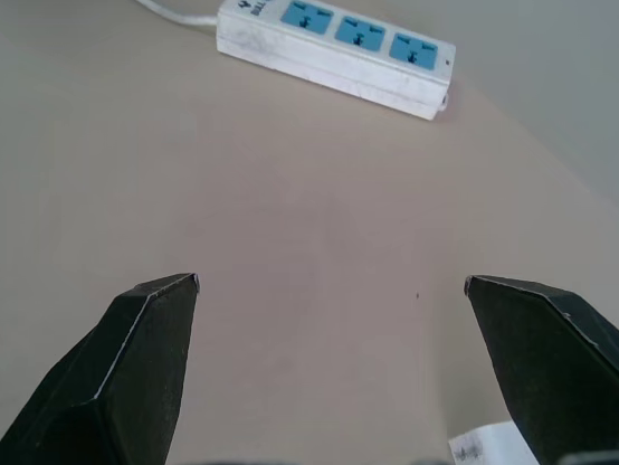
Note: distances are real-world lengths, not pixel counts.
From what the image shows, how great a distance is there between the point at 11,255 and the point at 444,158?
289mm

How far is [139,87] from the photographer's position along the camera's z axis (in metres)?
0.32

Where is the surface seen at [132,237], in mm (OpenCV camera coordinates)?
(-101, 3, 250)

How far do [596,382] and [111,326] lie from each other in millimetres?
73

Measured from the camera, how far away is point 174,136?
297mm

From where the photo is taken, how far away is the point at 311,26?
0.34m

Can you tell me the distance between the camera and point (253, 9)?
1.100 ft

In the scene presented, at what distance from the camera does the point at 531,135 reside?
1.225 feet

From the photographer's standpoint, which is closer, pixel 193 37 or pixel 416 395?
pixel 416 395

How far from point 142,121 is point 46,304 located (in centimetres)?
14.0

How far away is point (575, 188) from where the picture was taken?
1.145ft

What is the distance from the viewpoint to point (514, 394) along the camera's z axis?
0.279 ft

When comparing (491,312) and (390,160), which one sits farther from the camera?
(390,160)

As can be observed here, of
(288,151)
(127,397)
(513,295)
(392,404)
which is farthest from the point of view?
(288,151)

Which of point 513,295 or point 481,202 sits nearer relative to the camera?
point 513,295

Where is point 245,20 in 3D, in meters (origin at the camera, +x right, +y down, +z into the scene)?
(-0.048, -0.157, 0.331)

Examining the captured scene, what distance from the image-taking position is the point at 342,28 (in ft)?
1.12

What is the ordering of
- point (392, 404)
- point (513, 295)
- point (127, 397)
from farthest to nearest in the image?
1. point (392, 404)
2. point (513, 295)
3. point (127, 397)

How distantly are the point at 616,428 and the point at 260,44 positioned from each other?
1.109ft

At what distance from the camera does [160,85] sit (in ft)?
1.05

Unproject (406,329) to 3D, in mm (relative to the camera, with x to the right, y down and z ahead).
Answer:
(55, 55, 251)

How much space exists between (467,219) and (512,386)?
236mm

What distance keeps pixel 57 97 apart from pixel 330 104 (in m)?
0.19
